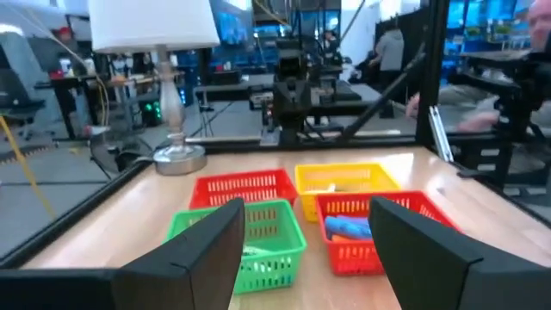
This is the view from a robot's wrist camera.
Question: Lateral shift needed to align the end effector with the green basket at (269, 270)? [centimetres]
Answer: Maybe 2.0 cm to the left.

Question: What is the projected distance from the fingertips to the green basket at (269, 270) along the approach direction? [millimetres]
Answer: Roughly 132 mm.

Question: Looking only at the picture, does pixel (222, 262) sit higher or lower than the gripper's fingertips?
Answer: Pixel (222, 262) is lower in the picture.

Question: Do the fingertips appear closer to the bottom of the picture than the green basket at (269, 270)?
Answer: No.

